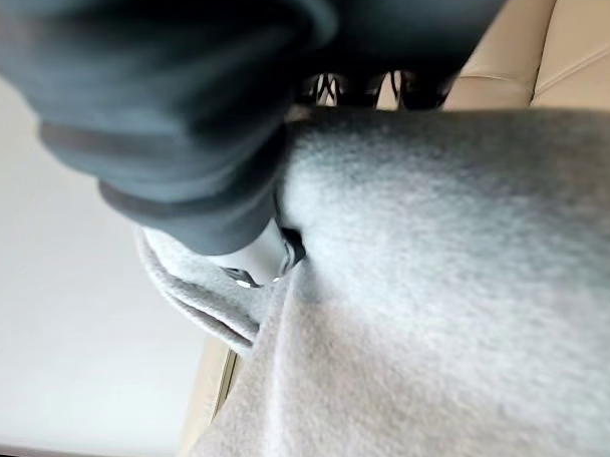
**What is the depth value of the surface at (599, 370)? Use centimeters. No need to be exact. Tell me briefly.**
About 6 cm from the camera.

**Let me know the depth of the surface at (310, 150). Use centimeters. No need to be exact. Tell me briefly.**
Approximately 9 cm.

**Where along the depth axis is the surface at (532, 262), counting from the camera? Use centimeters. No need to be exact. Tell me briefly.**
7 cm.

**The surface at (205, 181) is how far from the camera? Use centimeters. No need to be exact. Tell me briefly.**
Maybe 6 cm.

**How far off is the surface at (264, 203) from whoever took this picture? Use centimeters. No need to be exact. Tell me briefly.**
Around 8 cm.

